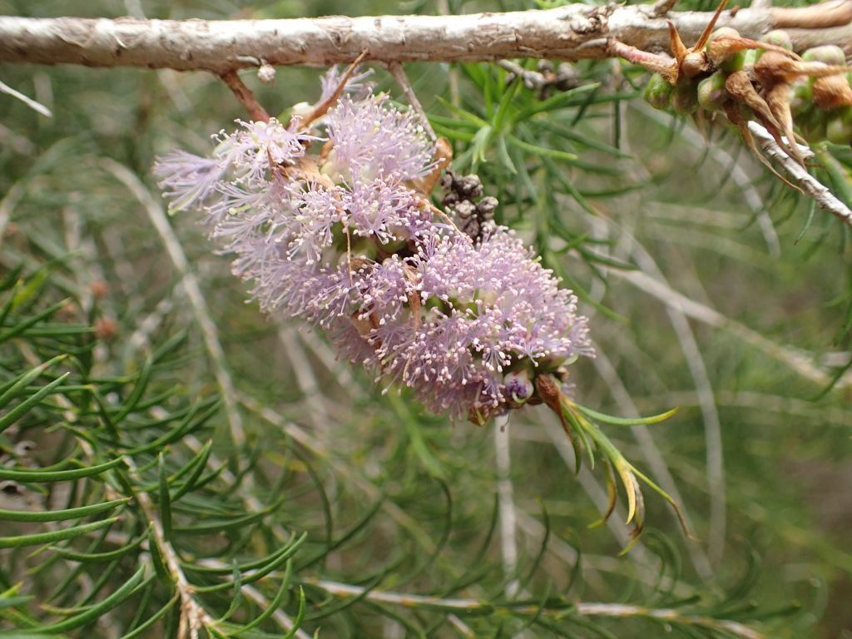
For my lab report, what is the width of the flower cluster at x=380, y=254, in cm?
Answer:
~1.9 centimetres
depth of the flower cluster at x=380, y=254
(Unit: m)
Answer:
~0.077 metres
